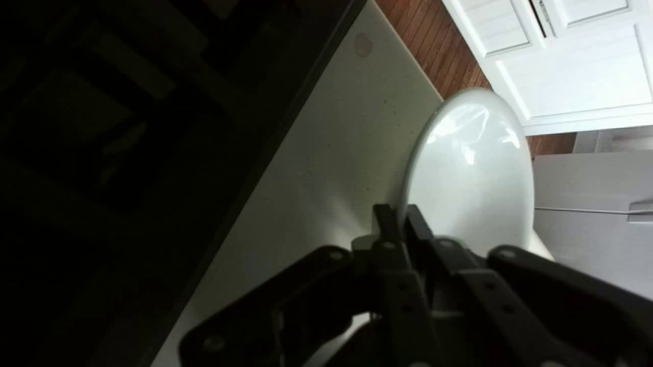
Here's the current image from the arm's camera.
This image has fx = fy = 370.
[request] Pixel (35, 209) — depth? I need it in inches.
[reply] ~4 in
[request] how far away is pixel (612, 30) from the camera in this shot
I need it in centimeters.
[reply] ~102 cm
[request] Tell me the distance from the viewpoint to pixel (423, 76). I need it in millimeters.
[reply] ~245 mm
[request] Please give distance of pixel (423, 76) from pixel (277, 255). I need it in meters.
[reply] ~0.15 m
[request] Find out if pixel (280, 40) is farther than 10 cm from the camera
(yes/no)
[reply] Yes
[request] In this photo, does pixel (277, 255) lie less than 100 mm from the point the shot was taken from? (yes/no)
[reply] No
